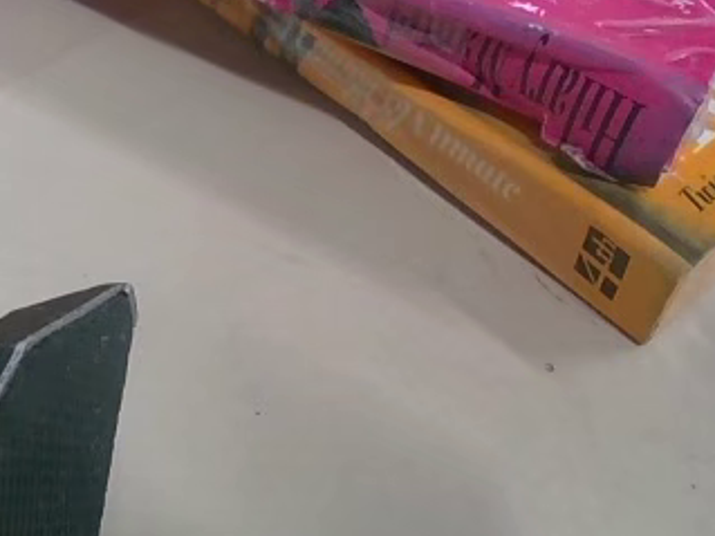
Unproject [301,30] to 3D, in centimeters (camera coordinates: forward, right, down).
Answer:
(24.0, -1.5, -6.4)

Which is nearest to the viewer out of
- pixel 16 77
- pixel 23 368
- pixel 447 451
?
pixel 23 368

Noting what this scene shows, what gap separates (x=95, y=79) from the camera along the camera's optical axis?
0.768 ft

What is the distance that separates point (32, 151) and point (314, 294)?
0.257 feet

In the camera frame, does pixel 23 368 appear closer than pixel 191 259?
Yes

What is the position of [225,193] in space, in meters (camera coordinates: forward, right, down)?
(0.212, -0.032, -0.018)

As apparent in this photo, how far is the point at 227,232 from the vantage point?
8.03 inches

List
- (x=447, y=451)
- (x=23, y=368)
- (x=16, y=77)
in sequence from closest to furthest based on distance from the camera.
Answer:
(x=23, y=368) < (x=447, y=451) < (x=16, y=77)

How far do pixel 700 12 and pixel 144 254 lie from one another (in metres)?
0.136

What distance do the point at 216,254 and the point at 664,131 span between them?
0.100 meters

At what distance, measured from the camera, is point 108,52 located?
0.799 feet

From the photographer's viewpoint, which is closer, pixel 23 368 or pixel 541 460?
pixel 23 368

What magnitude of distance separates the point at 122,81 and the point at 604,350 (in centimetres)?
14.1

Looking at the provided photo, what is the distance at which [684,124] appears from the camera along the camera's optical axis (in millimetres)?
182

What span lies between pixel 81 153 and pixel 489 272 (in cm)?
10.2

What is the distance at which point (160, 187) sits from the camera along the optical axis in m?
0.211

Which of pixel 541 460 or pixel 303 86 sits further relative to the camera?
pixel 303 86

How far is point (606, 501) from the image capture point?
0.170 m

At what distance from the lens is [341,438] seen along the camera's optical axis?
17.0cm

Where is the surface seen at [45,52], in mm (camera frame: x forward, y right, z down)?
(239, -84, -58)

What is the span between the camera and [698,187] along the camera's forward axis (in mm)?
202

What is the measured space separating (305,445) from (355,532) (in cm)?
1.9

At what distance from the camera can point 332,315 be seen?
0.192 metres
